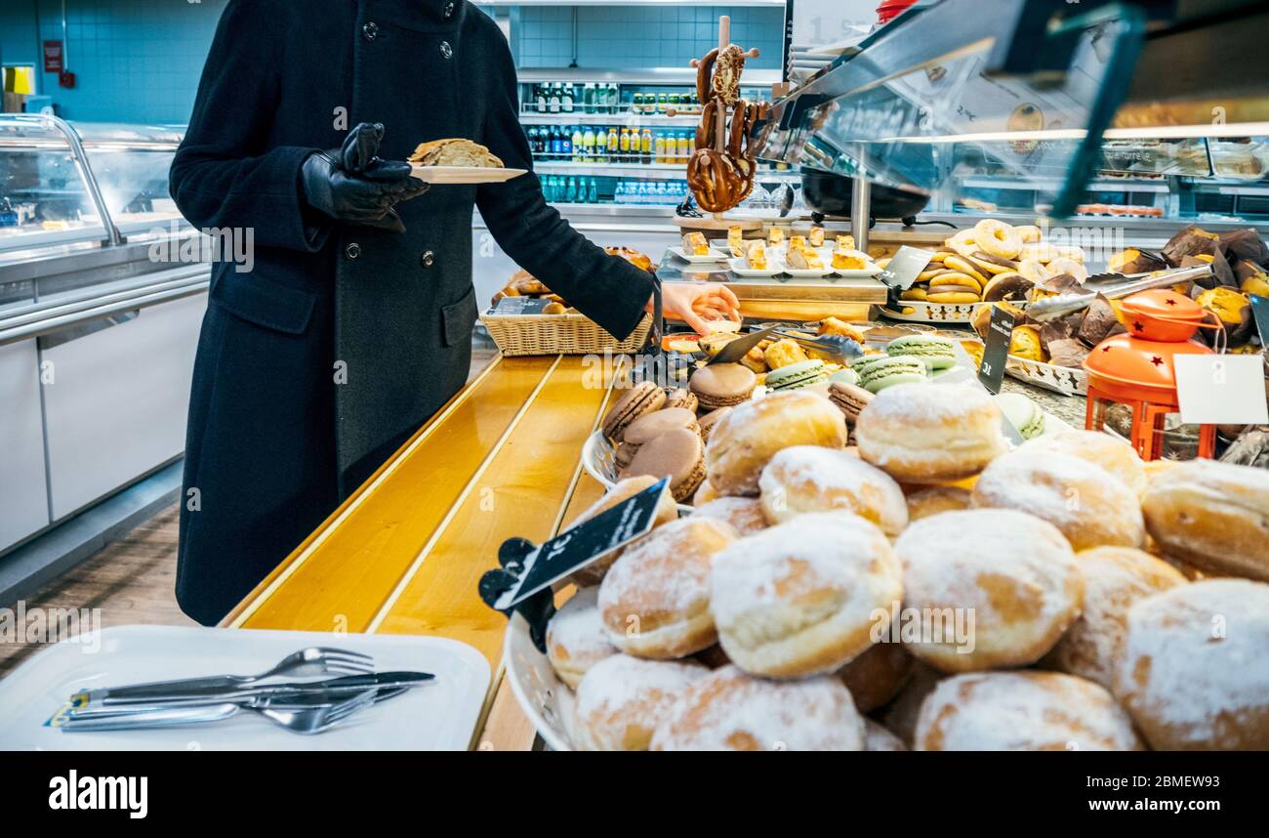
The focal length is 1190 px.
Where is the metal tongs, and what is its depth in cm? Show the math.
Position in the image: (1111, 290)
Opposite edges: (1027, 312), (1210, 266)
Span in the image = sqrt((1210 - 1027)**2 + (312 - 266)**2) = 189 px
Real span ~ 22.0 cm
Distance = focal length * real span / span in the image = 1190 * 22.0 / 189 = 138.5 cm
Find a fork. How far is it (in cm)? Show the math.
Position in the image: (235, 682)
Opposite edges: (75, 699), (372, 659)
Span in the image = sqrt((372 - 75)**2 + (699 - 659)**2) = 300 px
Real span ~ 17.4 cm
Distance = focal length * real span / span in the image = 1190 * 17.4 / 300 = 69.0 cm
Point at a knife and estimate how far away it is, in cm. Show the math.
Position in the image: (252, 692)
Opposite edges: (79, 702), (434, 677)
Span in the image = sqrt((434 - 79)**2 + (702 - 677)**2) = 356 px
Real span ~ 19.6 cm
Distance = focal length * real span / span in the image = 1190 * 19.6 / 356 = 65.5 cm
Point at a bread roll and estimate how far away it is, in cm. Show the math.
Position in the image: (1022, 715)
Opposite edges: (922, 710), (1130, 720)
Span in the image = sqrt((1130 - 922)**2 + (720 - 710)**2) = 208 px
Real span ~ 8.7 cm
Distance = focal length * real span / span in the image = 1190 * 8.7 / 208 = 49.8 cm
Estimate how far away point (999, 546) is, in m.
0.533
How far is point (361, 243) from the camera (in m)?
1.284
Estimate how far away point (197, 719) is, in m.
0.637
